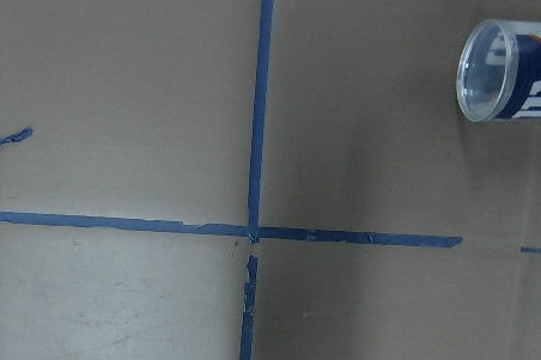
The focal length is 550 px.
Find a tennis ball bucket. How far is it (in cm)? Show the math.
Location: (516, 63)
Edges: (513, 118), (521, 21)
Size in the image = √((521 − 513)² + (118 − 21)²) = 97 px
True size ≈ 7.0 cm
Depth = focal length × true size / size in the image = 550 × 7.0 / 97 = 39.7 cm
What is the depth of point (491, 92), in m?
0.426
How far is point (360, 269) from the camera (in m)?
0.496
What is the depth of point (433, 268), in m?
0.495
